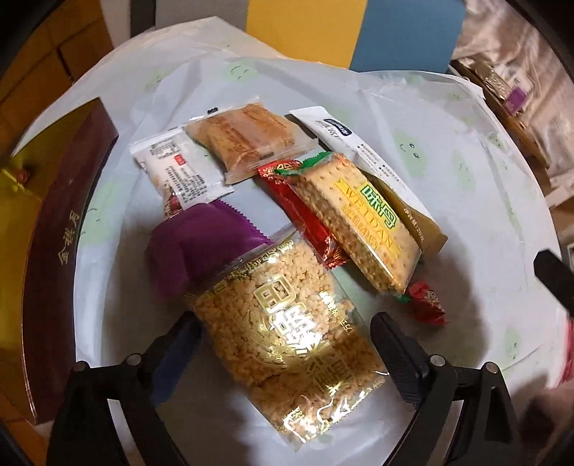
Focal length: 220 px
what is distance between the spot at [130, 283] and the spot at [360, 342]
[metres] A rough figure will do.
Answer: Roughly 0.15 m.
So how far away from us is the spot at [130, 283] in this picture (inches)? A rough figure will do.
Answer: Roughly 5 in.
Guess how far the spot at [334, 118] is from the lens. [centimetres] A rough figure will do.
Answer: Roughly 19 cm.
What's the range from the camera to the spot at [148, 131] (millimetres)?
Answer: Roughly 166 mm.
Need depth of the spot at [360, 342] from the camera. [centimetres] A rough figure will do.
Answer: Roughly 11 cm.
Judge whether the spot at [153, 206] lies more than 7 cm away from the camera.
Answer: Yes.
